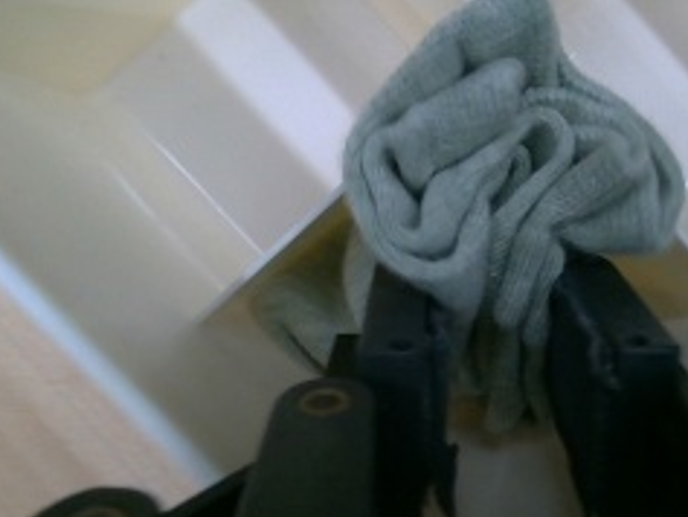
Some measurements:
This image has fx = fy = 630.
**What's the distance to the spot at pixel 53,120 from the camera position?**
Its depth is about 12.9 cm.

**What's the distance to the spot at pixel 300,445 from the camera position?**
Its depth is about 6.3 cm.

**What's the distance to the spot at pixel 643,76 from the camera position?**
Its depth is about 13.6 cm.

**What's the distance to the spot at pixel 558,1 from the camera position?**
Its depth is about 13.3 cm.

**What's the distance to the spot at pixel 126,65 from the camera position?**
Its depth is about 14.4 cm.

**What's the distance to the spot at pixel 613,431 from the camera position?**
Its depth is about 6.8 cm.

